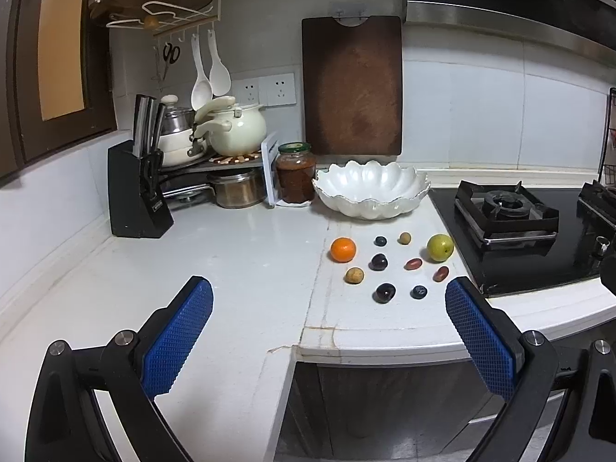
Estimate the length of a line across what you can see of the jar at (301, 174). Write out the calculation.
Actual size ≈ 9.3 cm
Edges: (277, 174), (314, 174)
Apparent size = 314 - 277 = 37 px
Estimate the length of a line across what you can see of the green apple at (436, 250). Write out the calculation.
Actual size ≈ 5.0 cm
Edges: (429, 258), (450, 237)
Apparent size = √((450 - 429)² + (258 - 237)²) = 30 px
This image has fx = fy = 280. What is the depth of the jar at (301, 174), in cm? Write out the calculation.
Depth = focal length × actual size / apparent size = 280 × 9.3 / 37 = 70.4 cm
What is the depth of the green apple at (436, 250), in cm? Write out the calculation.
Depth = focal length × actual size / apparent size = 280 × 5.0 / 30 = 46.7 cm
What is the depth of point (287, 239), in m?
0.57
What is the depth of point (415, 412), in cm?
41.2
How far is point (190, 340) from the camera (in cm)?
8.7
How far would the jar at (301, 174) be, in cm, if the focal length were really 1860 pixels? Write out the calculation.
Depth = focal length × actual size / apparent size = 1860 × 9.3 / 37 = 467.5 cm
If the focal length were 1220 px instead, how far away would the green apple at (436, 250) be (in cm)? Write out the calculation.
Depth = focal length × actual size / apparent size = 1220 × 5.0 / 30 = 203.3 cm
